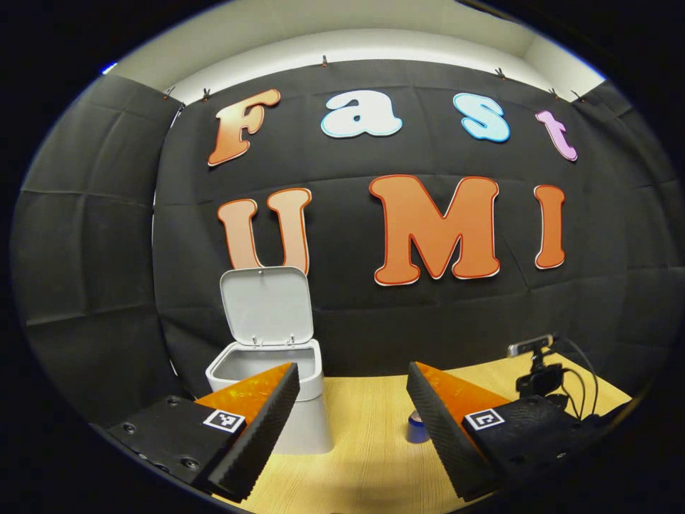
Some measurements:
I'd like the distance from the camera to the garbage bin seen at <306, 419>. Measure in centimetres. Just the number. 35
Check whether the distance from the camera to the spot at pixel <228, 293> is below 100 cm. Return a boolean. True
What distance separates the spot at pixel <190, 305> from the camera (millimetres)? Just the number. 670
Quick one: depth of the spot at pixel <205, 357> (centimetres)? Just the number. 67
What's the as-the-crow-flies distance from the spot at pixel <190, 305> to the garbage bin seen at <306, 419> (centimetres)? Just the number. 59
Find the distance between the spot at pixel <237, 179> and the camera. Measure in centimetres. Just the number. 68
